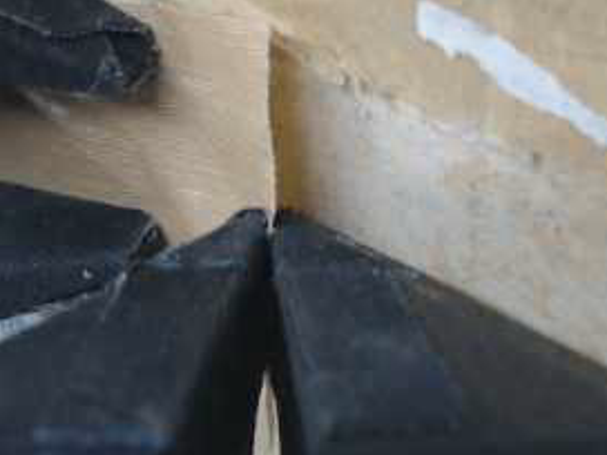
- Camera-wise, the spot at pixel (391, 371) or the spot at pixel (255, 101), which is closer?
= spot at pixel (391, 371)
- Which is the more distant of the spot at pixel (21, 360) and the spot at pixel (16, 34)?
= spot at pixel (16, 34)
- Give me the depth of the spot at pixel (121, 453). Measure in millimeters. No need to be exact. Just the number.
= 72
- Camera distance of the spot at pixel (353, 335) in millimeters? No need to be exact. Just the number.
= 98
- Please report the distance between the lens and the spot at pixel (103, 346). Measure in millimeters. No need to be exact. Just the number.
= 92
